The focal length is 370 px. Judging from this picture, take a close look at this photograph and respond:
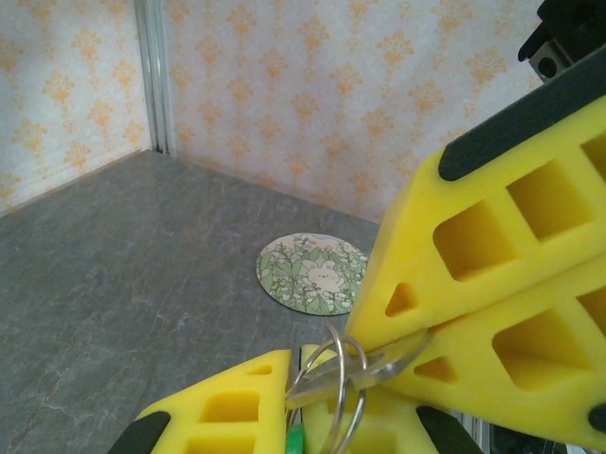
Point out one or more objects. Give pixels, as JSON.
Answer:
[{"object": "keyring", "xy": [327, 378]}, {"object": "green-headed key", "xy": [295, 440]}]

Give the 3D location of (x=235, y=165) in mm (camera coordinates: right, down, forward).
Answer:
(-143, -142, 843)

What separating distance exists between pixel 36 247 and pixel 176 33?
18.95 inches

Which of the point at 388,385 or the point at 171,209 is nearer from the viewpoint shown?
the point at 388,385

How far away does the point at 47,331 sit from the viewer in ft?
1.388

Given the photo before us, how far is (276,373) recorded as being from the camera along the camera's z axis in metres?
0.076

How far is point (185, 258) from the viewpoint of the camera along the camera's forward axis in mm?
551

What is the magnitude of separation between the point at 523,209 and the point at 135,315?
0.473 metres

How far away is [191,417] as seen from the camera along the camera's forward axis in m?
0.061

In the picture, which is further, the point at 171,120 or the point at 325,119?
the point at 171,120

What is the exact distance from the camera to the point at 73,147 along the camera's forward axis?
686 mm

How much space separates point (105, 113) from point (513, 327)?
2.692 ft

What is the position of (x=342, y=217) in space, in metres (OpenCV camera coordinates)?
(0.081, -0.020, 0.692)

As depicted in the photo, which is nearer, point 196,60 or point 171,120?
point 196,60

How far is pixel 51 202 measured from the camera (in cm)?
62.5

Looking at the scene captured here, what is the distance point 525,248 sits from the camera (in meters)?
0.055

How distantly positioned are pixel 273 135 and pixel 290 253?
0.296 metres

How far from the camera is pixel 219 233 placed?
61.1cm
